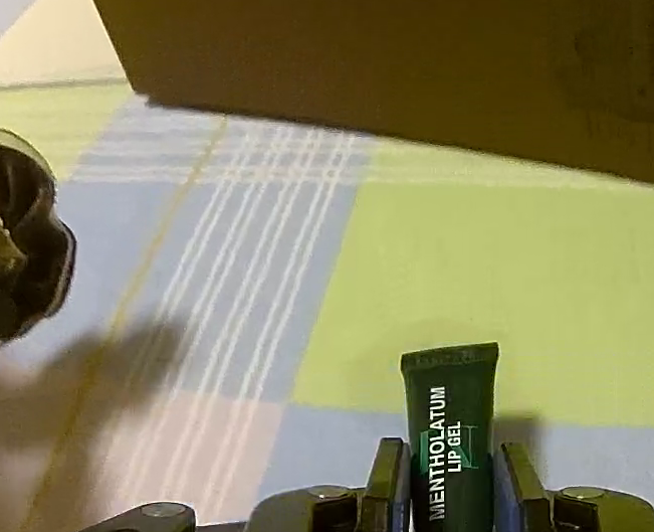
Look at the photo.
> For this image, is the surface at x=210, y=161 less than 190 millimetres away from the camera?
No
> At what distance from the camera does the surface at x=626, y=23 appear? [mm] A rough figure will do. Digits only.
203
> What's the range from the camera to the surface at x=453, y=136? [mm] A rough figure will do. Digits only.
277
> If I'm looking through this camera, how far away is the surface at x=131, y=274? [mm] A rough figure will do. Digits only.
278
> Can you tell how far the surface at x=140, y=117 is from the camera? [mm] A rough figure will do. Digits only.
349
